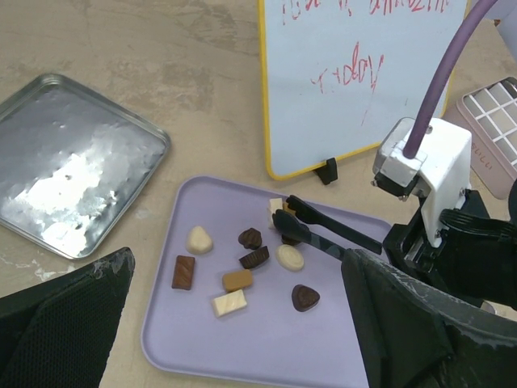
Should the jaws be shifted right to match up with the whiteboard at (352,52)? Return a boolean.
Answer:
True
What forward advance puts the fingertips level with the purple tray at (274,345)? Roughly is fine.
Answer:
Approx. 55mm.
Is the gripper currently to the right of the purple tray, so that it must move left? Return a boolean.
Answer:
False
Work out how far the gripper fingertips are from the chocolate at (254,259). Roughly is fine.
Answer:
Approx. 252mm.
